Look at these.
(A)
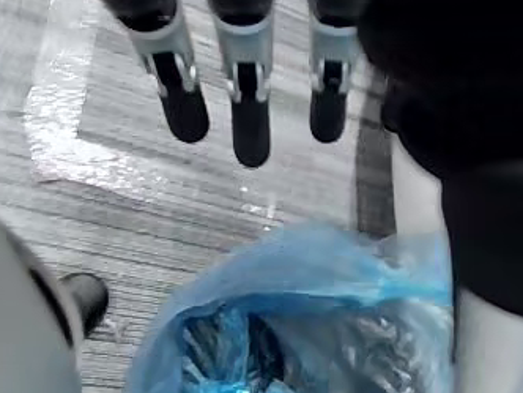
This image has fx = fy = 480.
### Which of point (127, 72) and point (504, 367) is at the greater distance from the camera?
point (127, 72)

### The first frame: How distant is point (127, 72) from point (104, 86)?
1.5 in

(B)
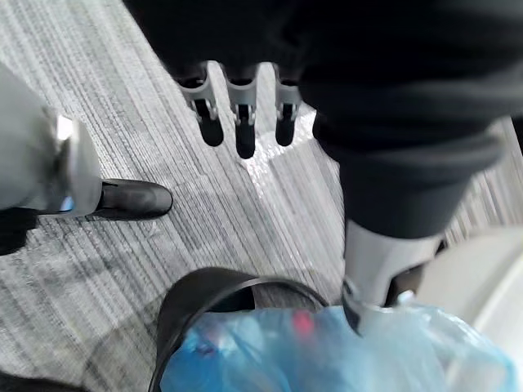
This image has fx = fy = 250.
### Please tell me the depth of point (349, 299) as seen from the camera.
2.9 in

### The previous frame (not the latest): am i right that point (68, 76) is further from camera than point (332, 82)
yes

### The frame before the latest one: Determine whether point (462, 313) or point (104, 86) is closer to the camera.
point (462, 313)

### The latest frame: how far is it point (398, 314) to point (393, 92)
2.4 in

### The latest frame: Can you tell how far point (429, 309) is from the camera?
6.5 in

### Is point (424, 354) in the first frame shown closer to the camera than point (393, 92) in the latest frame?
no

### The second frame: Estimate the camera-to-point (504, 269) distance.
14.6 in

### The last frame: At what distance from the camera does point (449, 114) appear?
1.6 in

